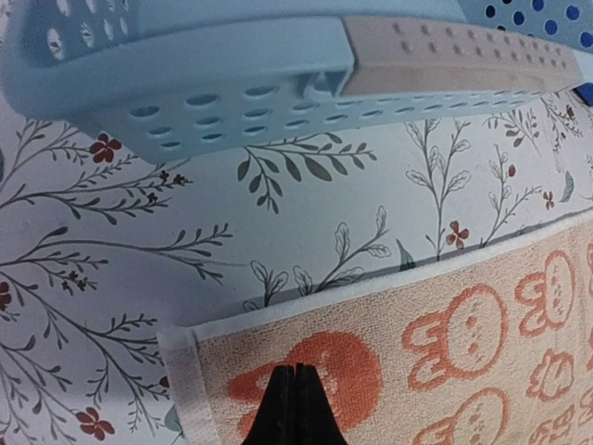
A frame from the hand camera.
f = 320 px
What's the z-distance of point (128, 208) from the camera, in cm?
11.8 cm.
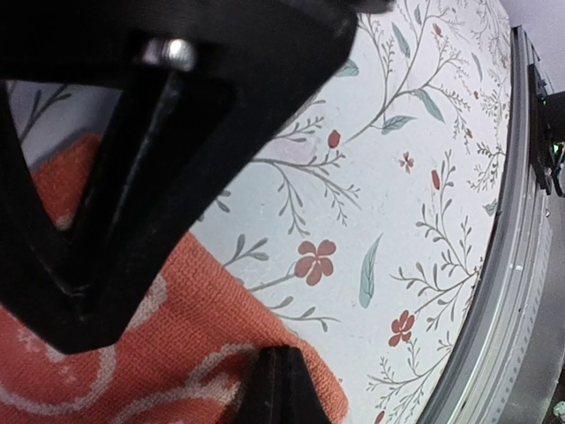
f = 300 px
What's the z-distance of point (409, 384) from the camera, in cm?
13.1 cm.
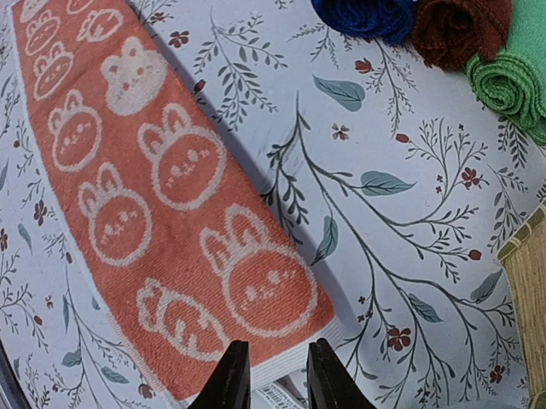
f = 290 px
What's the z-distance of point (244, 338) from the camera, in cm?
14.2 cm.
